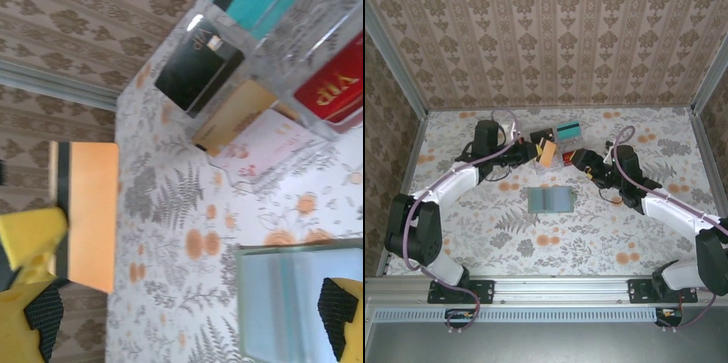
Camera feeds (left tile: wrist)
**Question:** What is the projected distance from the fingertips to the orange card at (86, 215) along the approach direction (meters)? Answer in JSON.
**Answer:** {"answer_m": 0.08}

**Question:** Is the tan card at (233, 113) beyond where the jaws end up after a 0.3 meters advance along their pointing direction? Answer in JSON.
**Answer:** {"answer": false}

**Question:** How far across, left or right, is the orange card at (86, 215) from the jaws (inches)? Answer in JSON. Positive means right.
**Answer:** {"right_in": -2}

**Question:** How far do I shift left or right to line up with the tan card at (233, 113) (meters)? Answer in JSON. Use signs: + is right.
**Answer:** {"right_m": 0.04}

